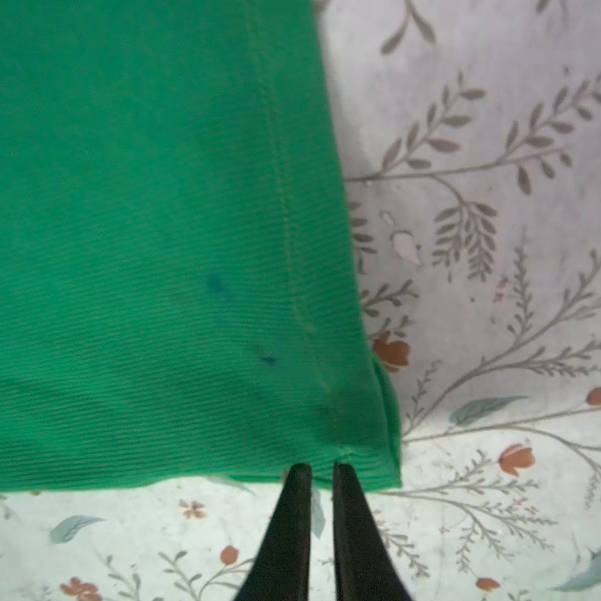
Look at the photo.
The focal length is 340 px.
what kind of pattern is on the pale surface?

leafy stems and small flowers

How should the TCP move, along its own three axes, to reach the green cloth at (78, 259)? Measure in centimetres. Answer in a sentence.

Go 6.5 cm to the left, 5.4 cm up and 2.4 cm forward.

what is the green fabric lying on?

a pale floral-print surface

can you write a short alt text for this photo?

a gripper's dark fingertips point at the edge of a green cloth spread over a pale floral surface.

